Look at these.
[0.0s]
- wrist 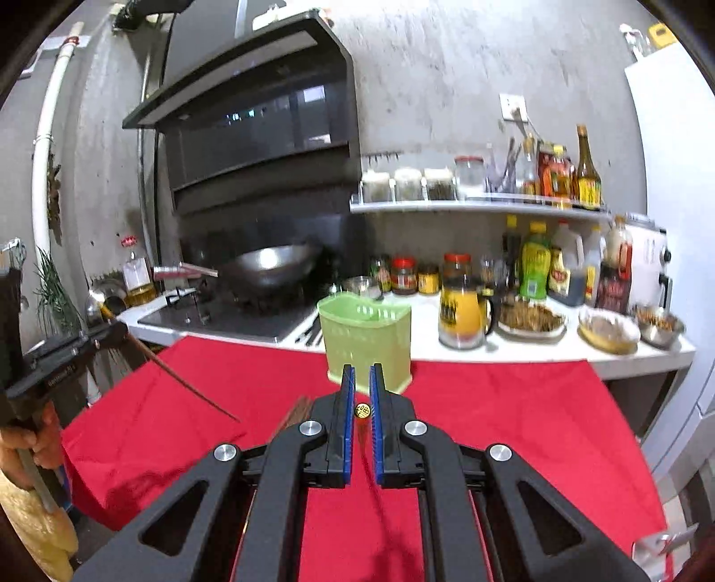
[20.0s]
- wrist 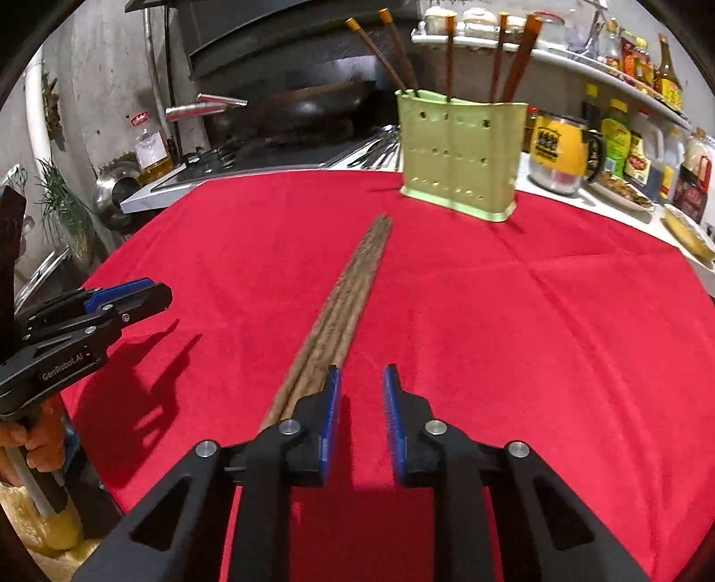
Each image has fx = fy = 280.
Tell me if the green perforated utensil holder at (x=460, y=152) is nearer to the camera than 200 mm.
no
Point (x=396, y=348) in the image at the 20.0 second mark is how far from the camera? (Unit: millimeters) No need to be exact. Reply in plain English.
Close to 169 mm.
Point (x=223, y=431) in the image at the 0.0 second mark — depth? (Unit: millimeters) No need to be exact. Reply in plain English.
Roughly 352 mm.
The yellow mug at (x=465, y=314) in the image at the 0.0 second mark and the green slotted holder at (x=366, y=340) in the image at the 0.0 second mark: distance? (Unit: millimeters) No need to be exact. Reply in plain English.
They're about 219 mm apart.
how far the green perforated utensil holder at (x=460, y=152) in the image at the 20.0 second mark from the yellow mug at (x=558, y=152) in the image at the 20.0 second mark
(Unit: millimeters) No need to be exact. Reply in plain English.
Somewhere around 213 mm.
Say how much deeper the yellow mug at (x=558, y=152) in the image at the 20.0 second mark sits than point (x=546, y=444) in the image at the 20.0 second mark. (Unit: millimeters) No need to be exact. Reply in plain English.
Roughly 179 mm farther from the camera.
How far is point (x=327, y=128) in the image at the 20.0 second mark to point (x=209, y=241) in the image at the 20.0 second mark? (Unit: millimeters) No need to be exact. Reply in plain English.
About 454 mm, straight-line.
